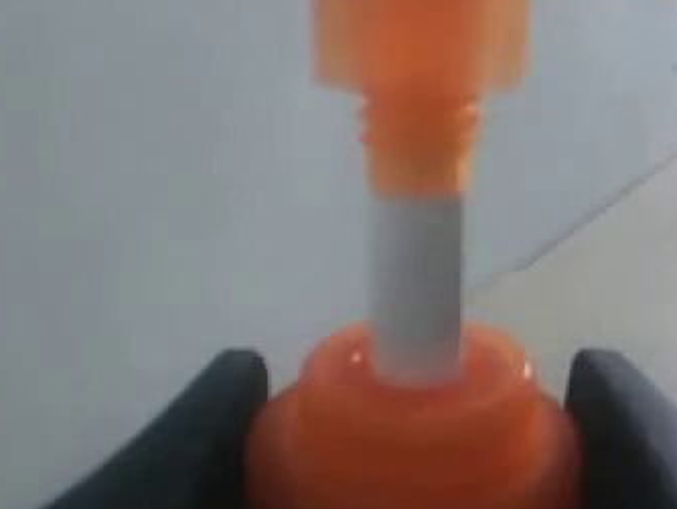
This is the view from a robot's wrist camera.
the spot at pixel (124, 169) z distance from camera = 0.437 m
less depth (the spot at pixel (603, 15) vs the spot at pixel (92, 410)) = the spot at pixel (92, 410)
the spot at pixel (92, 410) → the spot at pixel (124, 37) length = 0.162 m
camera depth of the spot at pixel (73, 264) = 0.424 m
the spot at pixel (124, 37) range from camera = 0.421 m
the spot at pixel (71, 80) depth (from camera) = 0.403 m
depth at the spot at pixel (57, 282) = 0.419 m
